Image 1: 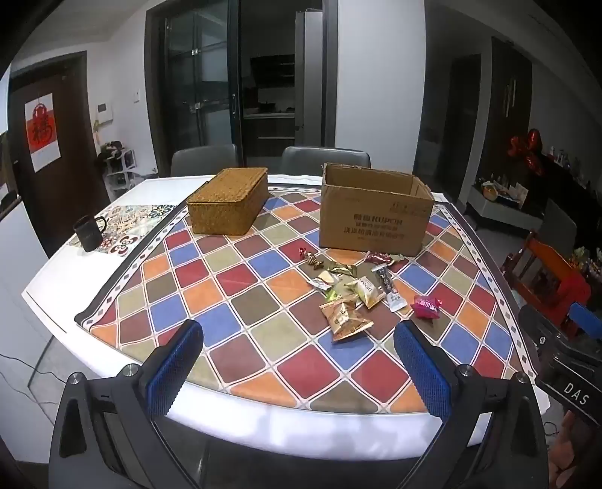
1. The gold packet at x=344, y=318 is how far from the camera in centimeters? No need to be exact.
32 centimeters
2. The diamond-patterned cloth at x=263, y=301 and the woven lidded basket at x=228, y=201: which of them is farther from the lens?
the woven lidded basket
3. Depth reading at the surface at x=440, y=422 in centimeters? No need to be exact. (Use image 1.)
21 centimeters
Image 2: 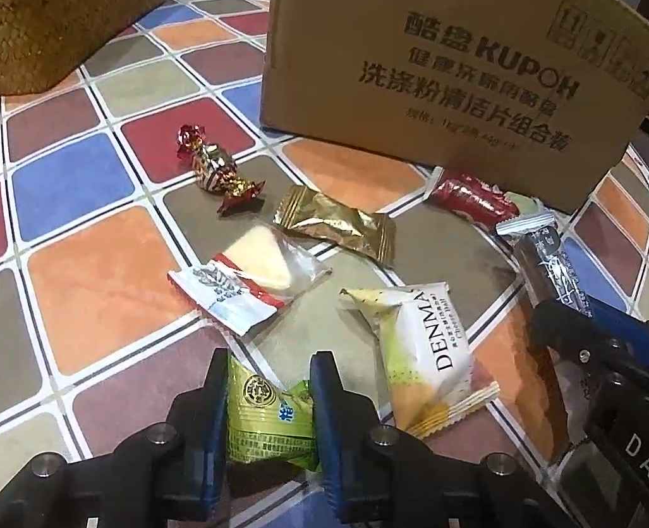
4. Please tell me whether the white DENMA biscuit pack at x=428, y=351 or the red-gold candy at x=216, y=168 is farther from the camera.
the red-gold candy
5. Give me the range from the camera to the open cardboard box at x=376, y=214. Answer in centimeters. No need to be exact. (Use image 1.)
43 centimeters
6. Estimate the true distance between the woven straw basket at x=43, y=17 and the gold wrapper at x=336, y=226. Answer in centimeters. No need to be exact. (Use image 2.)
26 centimeters
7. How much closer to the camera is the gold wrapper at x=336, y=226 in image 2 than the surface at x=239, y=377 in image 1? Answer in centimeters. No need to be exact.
11 centimeters
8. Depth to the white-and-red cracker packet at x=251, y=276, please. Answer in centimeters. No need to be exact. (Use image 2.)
15 centimeters
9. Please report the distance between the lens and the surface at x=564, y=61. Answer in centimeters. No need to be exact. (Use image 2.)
15 centimeters
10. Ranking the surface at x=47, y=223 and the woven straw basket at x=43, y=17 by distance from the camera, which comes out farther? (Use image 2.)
the woven straw basket at x=43, y=17
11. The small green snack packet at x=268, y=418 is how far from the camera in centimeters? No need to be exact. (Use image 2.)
10 centimeters
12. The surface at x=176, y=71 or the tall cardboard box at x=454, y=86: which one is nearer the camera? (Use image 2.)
the tall cardboard box at x=454, y=86
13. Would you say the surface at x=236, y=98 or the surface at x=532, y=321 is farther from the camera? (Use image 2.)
the surface at x=236, y=98
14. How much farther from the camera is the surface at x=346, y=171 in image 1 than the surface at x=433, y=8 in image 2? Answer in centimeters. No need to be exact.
38 centimeters
